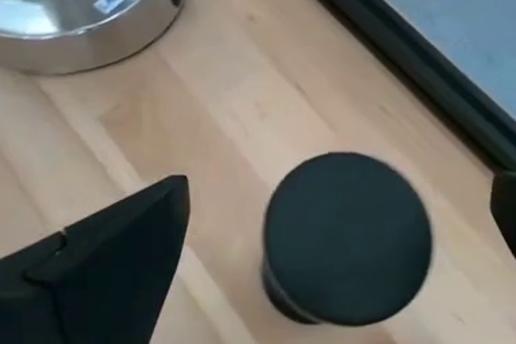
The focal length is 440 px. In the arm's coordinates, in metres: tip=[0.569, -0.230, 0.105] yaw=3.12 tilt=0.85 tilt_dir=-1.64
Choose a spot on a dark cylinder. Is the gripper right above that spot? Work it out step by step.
Dark cylinder: at (346, 237)
Where the gripper would land: (340, 210)
Gap right in the image ≈ 0.001 m
Gap up in the image ≈ -0.007 m
Image right, in the arm's axes = (cos(yaw), sin(yaw)) = (cos(3.12), sin(3.12)) = (-1.000, 0.022)
Image up, in the arm's axes = (-sin(yaw), cos(yaw)) = (-0.022, -1.000)
Move = gap right × image right + gap up × image up = 0.001 × (-1.000, 0.022) + (-0.007) × (-0.022, -1.000) = (-0.001, 0.007) m
Goal = tip + move = (0.569, -0.230) + (-0.001, 0.007) = (0.568, -0.223) m
Distance to move = √((-0.001)² + 0.007²) = 0.007 m
Lined up (within 0.02 m)? 0.007 < 0.02, so yes
